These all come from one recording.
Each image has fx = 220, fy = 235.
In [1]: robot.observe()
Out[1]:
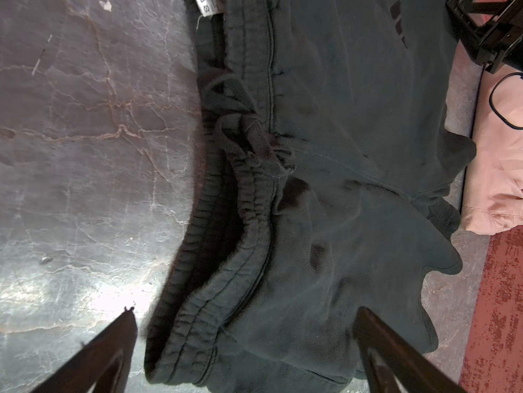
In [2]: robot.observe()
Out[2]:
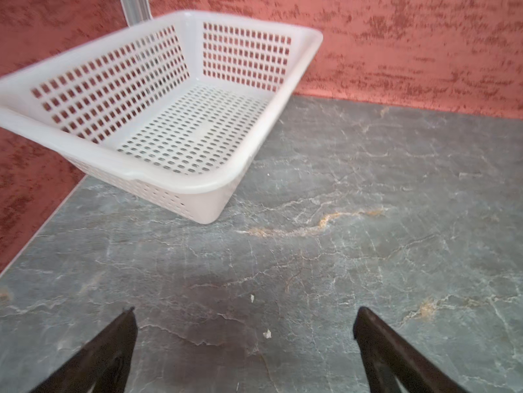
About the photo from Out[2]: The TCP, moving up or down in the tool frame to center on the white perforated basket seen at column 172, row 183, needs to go 3.1 centimetres up.
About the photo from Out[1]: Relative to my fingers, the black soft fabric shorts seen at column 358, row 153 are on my right.
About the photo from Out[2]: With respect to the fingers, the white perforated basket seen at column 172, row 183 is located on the left.
